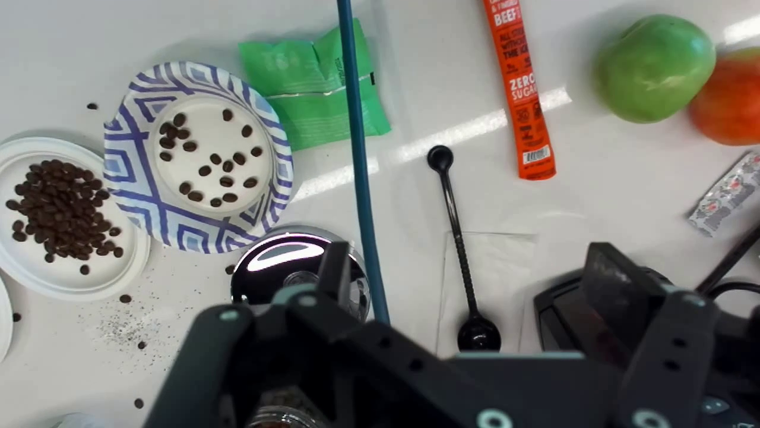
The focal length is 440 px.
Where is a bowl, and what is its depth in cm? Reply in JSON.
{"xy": [128, 166], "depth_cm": 34.6}
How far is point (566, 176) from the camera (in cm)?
37.3
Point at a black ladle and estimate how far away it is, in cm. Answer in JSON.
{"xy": [463, 256], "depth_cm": 39.2}
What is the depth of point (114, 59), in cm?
34.2
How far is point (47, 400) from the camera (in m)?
0.452
